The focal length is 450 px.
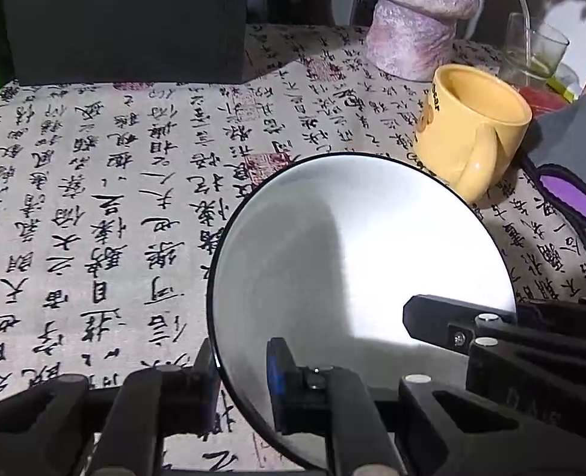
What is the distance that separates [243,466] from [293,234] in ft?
0.413

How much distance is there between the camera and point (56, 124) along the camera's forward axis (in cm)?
37.5

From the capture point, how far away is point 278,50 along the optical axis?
0.515 meters

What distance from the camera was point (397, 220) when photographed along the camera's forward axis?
0.186 m

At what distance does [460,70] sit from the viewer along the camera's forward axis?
38.9 centimetres

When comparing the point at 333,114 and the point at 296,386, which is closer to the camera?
the point at 296,386

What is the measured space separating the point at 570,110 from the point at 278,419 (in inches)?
18.29

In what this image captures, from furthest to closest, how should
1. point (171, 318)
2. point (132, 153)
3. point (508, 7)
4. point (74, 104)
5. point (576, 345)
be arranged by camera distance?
point (508, 7), point (74, 104), point (132, 153), point (171, 318), point (576, 345)

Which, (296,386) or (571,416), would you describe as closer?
(571,416)

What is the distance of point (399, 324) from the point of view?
19.4 centimetres

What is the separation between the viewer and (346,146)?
15.41 inches

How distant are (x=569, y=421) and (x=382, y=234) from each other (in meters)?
0.119

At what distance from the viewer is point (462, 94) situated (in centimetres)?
40.7

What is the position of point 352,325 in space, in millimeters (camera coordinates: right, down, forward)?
(26, 38, 194)

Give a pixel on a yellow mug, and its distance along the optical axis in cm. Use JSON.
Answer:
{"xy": [470, 133], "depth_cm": 33.8}

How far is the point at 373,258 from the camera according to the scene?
0.194m

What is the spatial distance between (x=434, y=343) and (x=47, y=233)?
0.265m

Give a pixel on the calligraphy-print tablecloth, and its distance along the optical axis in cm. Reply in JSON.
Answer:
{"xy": [37, 210], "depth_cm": 30.3}

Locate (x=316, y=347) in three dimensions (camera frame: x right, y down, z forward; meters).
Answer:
(0.010, 0.046, 0.185)
